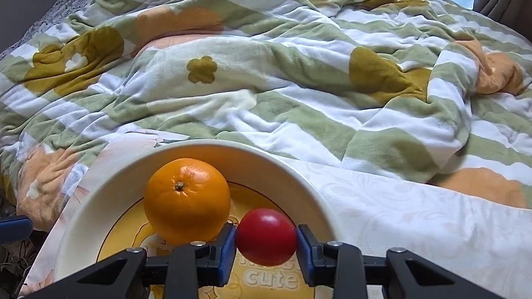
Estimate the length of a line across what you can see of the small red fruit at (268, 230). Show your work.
Physical span: about 2.6 cm
Edge pixels: (259, 264), (274, 210)
Span in pixels = sqrt((274 - 259)^2 + (264 - 210)^2) = 56 px
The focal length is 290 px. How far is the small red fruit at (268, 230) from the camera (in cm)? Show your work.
Depth = focal length * physical span / span in pixels = 290 * 2.6 / 56 = 13.5 cm
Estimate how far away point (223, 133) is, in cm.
49.4
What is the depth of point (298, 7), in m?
0.653
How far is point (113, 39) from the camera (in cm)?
66.1
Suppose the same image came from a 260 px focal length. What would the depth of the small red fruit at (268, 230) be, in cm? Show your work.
Depth = focal length * physical span / span in pixels = 260 * 2.6 / 56 = 12.1 cm
